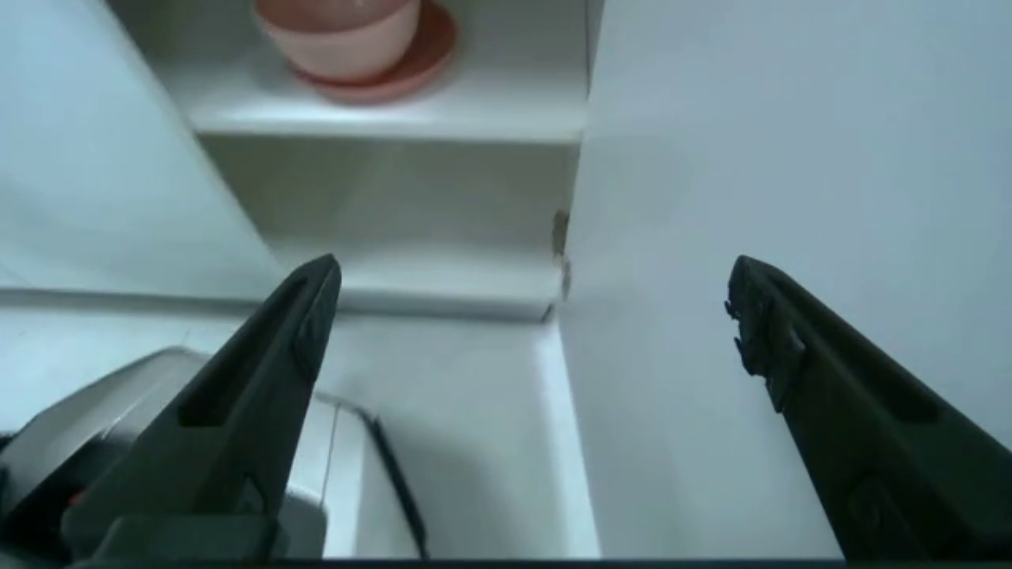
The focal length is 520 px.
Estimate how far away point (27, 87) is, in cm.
38.9
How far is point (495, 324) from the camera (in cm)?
78.2
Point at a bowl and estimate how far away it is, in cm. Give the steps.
Location: (342, 38)
Opposite edges: (274, 41), (410, 41)
Size in pixels = 410 - 274 = 136 px
Actual size ~ 10.8 cm
Distance from the camera = focal length * actual size / size in pixels = 520 * 10.8 / 136 = 41.3 cm
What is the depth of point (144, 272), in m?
0.685
